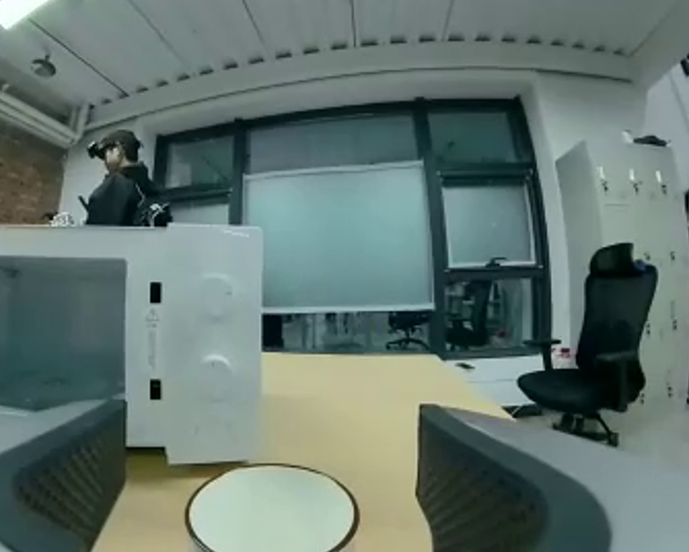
1. Could you figure out which of point (402, 402) and point (70, 180) is farther away? Reply in plain English.
Of point (402, 402) and point (70, 180), the one with the larger depth is point (70, 180).
2. Give me the direct distance from point (402, 402) to point (400, 394). Reply in plain English.
Between point (402, 402) and point (400, 394), the distance is 0.04 meters.
3. Which has the lower depth value, point (539, 330) or point (348, 439)? Reply in plain English.
Comparing point (539, 330) with point (348, 439), the nearer to the camera is point (348, 439).
4. How much distance separates the camera from point (400, 394)? Reply in plain English.
The picture puts point (400, 394) at a depth of 0.56 meters.
5. Depth estimate for point (437, 318), please. Reply in plain English.
Point (437, 318) is at a depth of 2.55 meters.
6. For this image, determine the depth of point (502, 211). Reply in plain English.
From the viewpoint of this photo, point (502, 211) is 2.56 meters away.
